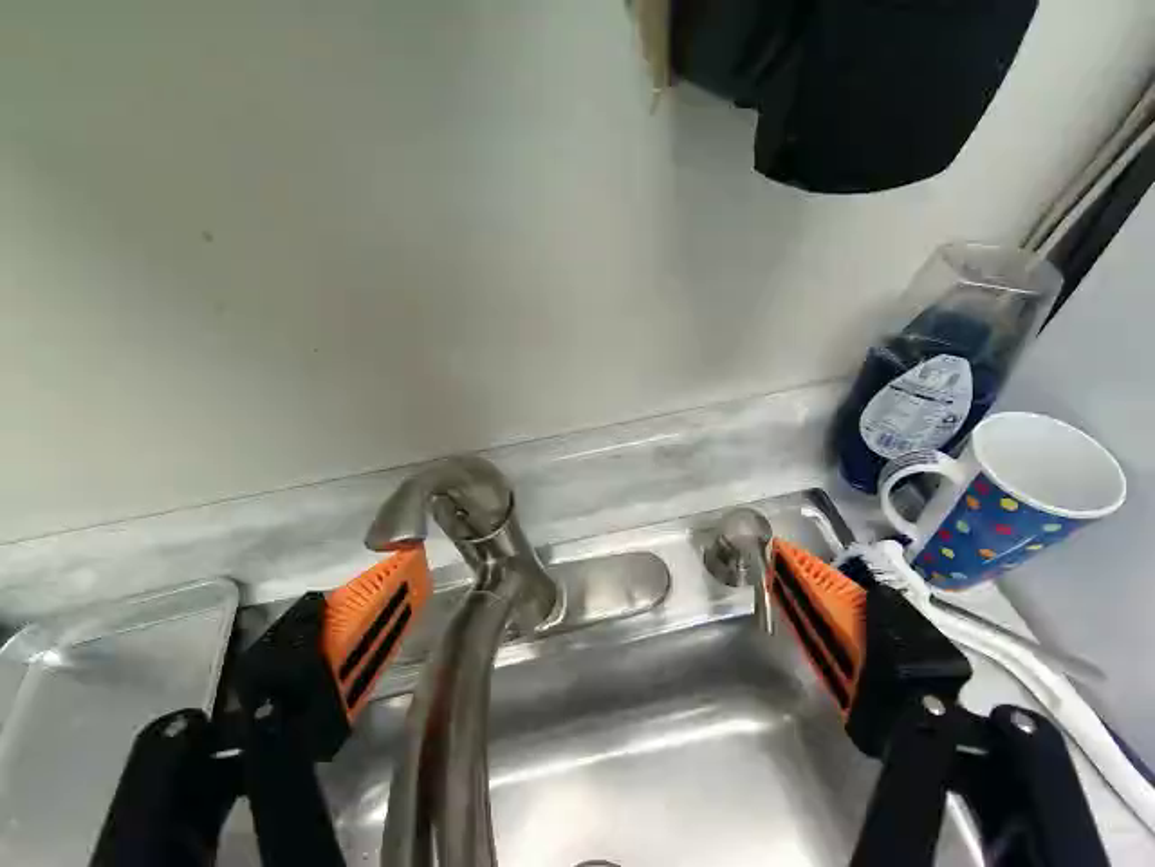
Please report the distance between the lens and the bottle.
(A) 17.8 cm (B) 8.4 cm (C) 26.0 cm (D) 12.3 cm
C
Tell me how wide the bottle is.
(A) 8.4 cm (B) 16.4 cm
A
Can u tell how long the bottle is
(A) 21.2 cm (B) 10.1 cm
A
